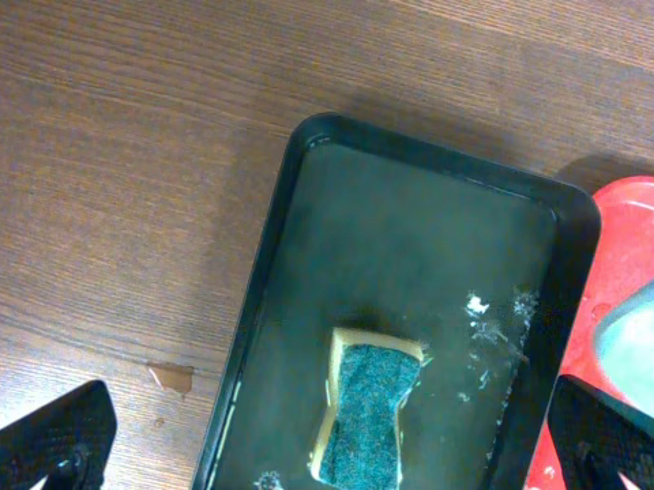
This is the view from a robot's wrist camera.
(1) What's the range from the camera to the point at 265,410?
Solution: about 29.2 centimeters
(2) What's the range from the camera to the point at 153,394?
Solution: about 29.4 centimeters
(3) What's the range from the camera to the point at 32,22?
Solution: about 28.7 centimeters
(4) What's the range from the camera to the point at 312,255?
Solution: about 28.9 centimeters
